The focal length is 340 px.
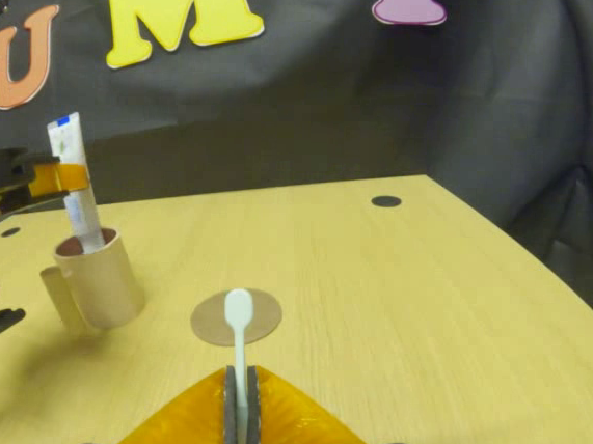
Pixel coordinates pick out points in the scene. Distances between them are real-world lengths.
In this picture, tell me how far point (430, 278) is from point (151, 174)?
2.123 feet

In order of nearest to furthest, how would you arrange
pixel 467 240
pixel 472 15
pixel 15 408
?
1. pixel 15 408
2. pixel 467 240
3. pixel 472 15

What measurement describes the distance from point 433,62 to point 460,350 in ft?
2.062

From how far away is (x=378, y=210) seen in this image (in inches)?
21.68

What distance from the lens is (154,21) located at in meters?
0.595

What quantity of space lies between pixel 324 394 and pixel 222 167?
1.996 ft

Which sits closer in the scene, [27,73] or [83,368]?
[83,368]

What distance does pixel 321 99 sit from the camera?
2.143 feet

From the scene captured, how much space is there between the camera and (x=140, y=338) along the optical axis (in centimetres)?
27.8

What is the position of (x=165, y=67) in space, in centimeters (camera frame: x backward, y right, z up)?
(-63.4, -28.2, 39.8)

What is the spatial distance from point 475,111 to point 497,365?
0.617 meters

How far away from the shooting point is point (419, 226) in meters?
0.475

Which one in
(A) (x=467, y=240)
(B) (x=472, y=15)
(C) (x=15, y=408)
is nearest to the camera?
(C) (x=15, y=408)

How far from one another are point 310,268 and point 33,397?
340 millimetres

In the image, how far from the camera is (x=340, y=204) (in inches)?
23.22

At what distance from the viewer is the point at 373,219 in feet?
1.705

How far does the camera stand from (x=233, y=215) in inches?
23.27

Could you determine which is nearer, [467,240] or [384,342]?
[384,342]

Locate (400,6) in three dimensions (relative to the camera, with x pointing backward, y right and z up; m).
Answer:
(-0.526, 0.236, 0.497)

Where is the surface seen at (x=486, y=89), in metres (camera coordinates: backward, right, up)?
(-0.588, 0.427, 0.320)

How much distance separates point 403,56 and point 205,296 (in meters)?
0.634

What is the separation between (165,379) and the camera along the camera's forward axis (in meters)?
0.230

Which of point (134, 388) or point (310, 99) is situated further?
point (310, 99)
